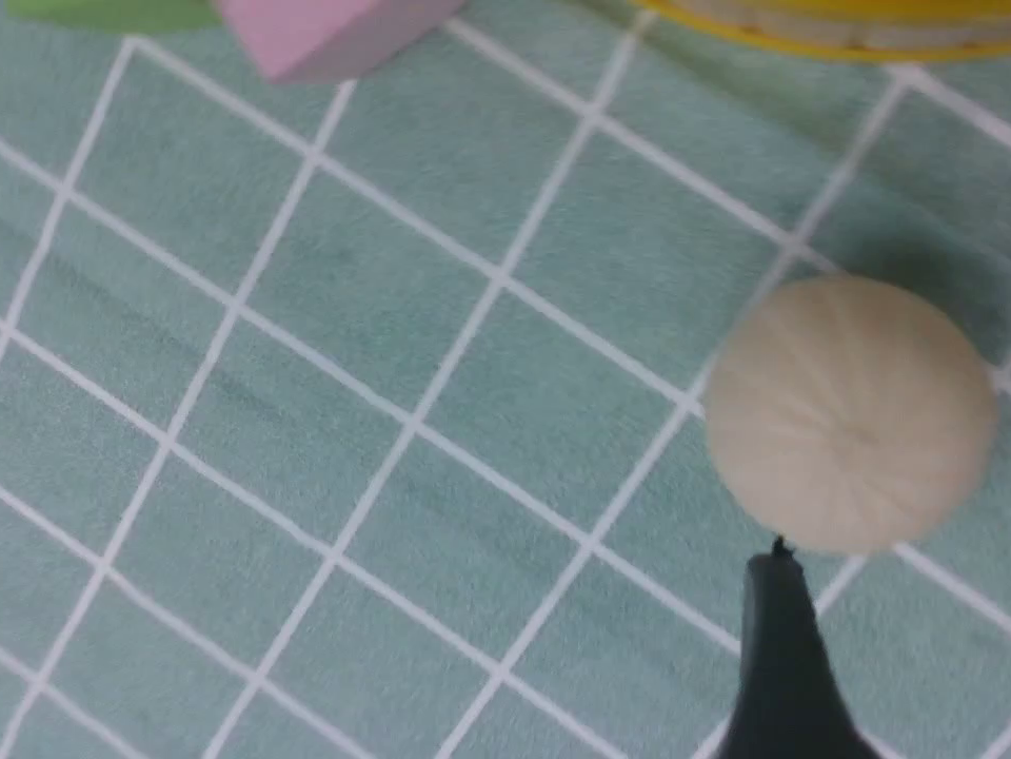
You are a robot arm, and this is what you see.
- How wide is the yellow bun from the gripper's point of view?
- Around 5.0 cm, I'd say.
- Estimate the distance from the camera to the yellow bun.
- The camera is 16.4 cm from the yellow bun.
